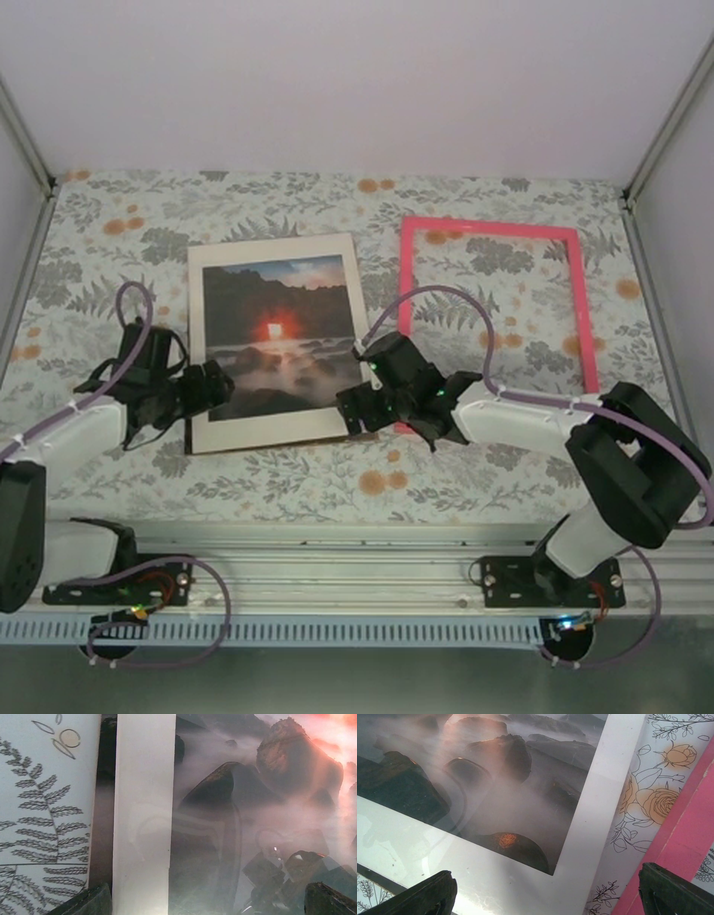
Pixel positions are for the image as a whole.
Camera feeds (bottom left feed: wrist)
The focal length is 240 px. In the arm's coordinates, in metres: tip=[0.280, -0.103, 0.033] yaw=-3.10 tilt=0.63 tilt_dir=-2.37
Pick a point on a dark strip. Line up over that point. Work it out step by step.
Dark strip: pixel (104, 789)
Where the gripper would land: (183, 879)
Gap right in the picture ≈ -0.035 m
Gap up in the picture ≈ 0.044 m
Picture right, in the arm's axes = (cos(yaw), sin(yaw)) = (cos(-3.10), sin(-3.10)) = (-0.999, -0.042)
Picture up, in the arm's axes = (-sin(yaw), cos(yaw)) = (0.042, -0.999)
Move = gap right * picture right + gap up * picture up = -0.035 * (-0.999, -0.042) + 0.044 * (0.042, -0.999) = (0.037, -0.042) m
Goal = tip + move = (0.280, -0.103) + (0.037, -0.042) = (0.317, -0.145) m
Length of the move = sqrt(0.037^2 + (-0.042)^2) = 0.056 m
Already lined up (within 0.02 m)? 0.056 >= 0.02, so no
